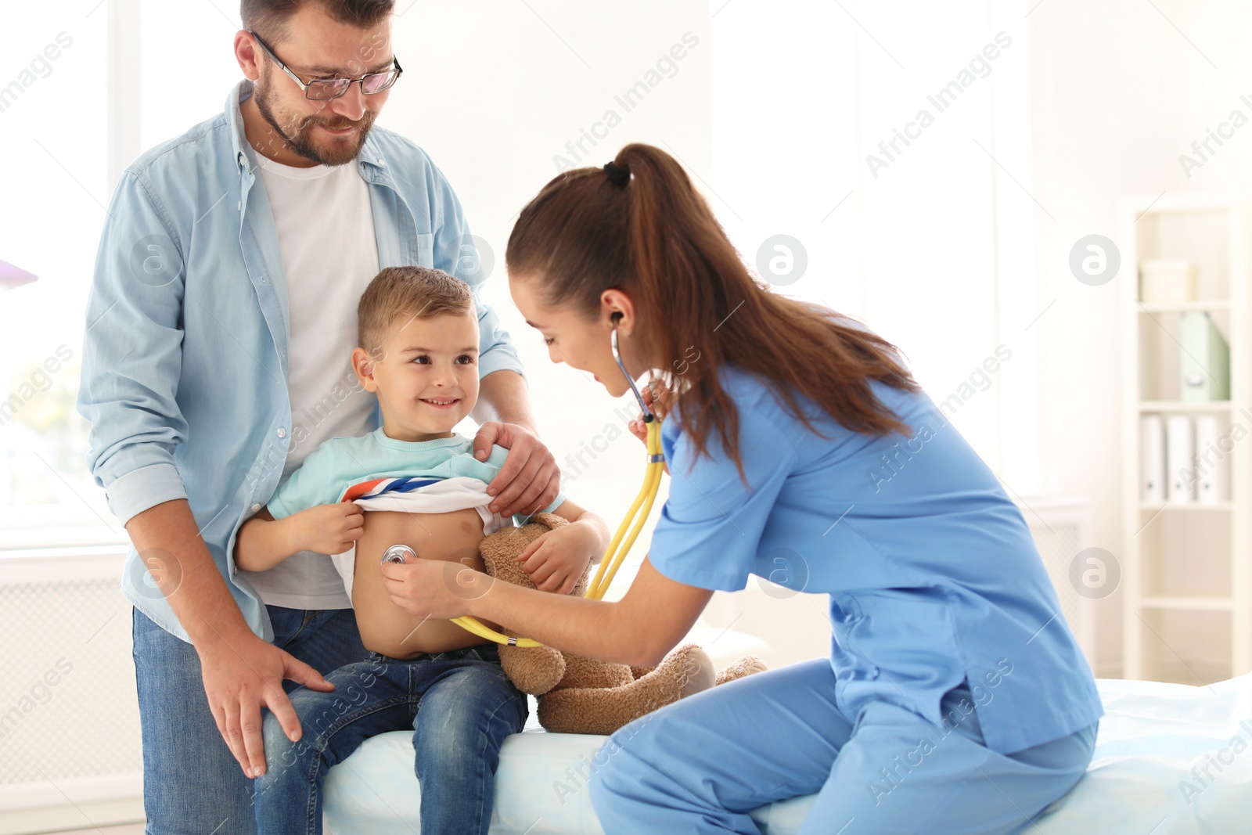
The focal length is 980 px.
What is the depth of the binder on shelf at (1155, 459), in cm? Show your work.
Opposite edges: (1152, 415), (1154, 503)
Actual span ≈ 33.2 cm
Span in the image = sqrt((1154 - 1152)^2 + (503 - 415)^2) = 88 px
Depth = focal length * actual span / span in the image = 980 * 33.2 / 88 = 369.7 cm
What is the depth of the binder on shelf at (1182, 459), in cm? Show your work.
Opposite edges: (1179, 415), (1181, 504)
Actual span ≈ 32.9 cm
Span in the image = sqrt((1181 - 1179)^2 + (504 - 415)^2) = 89 px
Depth = focal length * actual span / span in the image = 980 * 32.9 / 89 = 362.3 cm
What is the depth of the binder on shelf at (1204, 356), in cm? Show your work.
Opposite edges: (1203, 311), (1204, 401)
Actual span ≈ 33.5 cm
Span in the image = sqrt((1204 - 1203)^2 + (401 - 311)^2) = 90 px
Depth = focal length * actual span / span in the image = 980 * 33.5 / 90 = 364.8 cm
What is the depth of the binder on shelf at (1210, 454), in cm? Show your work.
Opposite edges: (1212, 415), (1211, 504)
Actual span ≈ 32.6 cm
Span in the image = sqrt((1212 - 1211)^2 + (504 - 415)^2) = 89 px
Depth = focal length * actual span / span in the image = 980 * 32.6 / 89 = 359.0 cm
